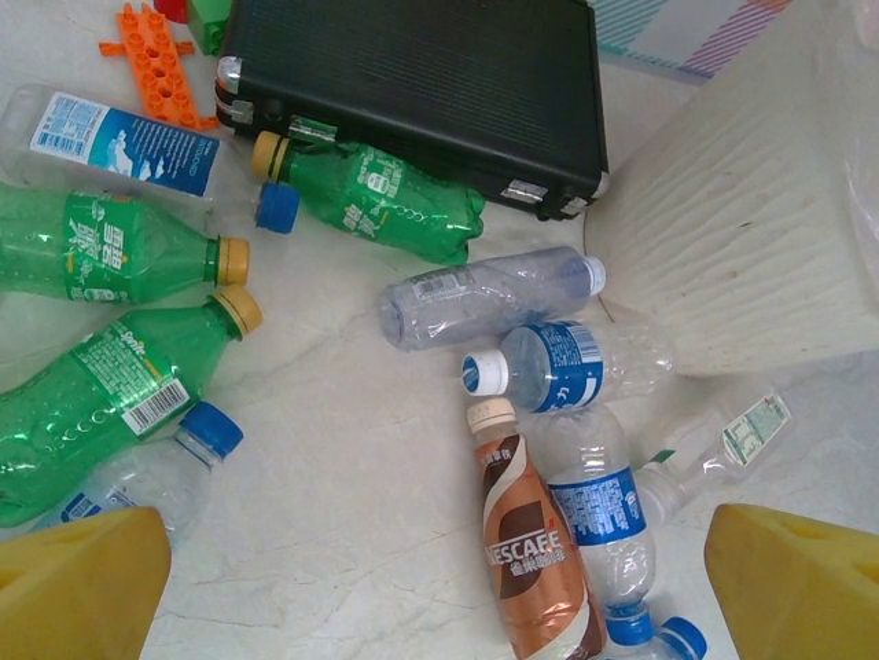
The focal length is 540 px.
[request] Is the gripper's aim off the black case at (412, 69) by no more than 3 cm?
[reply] No.
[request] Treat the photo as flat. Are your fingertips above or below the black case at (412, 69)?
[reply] Below.
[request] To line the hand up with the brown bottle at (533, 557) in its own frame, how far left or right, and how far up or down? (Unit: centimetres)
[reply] 6.0 to the right; 18.9 down
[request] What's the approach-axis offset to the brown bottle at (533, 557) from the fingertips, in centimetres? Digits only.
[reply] 16.1
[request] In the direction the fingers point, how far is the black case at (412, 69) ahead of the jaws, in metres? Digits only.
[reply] 0.361
